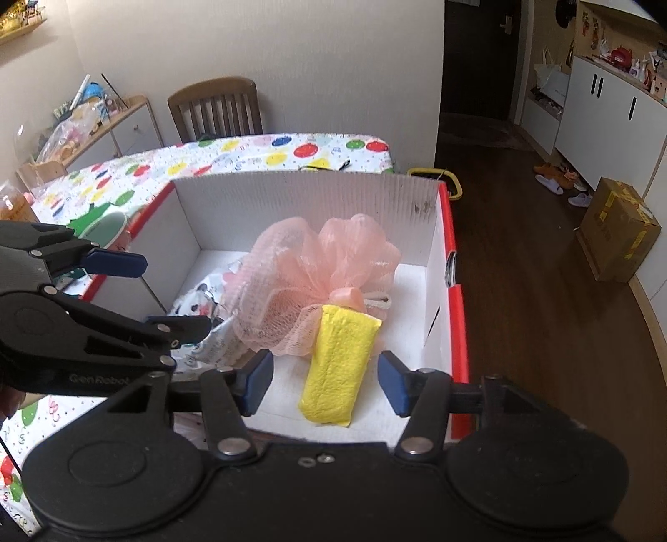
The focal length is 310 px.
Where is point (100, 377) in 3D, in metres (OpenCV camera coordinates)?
(-0.084, 0.034, 0.088)

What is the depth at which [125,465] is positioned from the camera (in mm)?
46

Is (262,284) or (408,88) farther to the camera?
(408,88)

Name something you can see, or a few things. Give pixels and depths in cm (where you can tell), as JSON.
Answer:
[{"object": "white box", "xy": [292, 200], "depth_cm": 28.2}, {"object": "pink mesh pouf", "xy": [317, 283]}, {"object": "yellow sponge", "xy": [340, 362], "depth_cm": 21.0}]

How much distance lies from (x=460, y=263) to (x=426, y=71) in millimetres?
805

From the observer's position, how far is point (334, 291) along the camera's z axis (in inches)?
8.54

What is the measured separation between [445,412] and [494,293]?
1.242m

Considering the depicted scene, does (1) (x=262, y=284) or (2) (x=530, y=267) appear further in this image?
(2) (x=530, y=267)

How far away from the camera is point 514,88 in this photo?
6.515 feet

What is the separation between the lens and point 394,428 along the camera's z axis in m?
0.213

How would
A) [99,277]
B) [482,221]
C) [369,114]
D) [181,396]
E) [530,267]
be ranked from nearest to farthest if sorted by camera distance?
1. [181,396]
2. [99,277]
3. [369,114]
4. [530,267]
5. [482,221]

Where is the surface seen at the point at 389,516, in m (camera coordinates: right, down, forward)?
(0.011, 0.040, 0.042)

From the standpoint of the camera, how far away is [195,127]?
116.0 centimetres

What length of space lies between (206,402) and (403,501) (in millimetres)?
59

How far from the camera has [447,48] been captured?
184.4 cm

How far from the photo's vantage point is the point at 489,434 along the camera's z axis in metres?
0.060

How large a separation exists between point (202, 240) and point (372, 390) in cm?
25.4

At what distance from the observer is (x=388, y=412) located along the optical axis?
0.222 meters
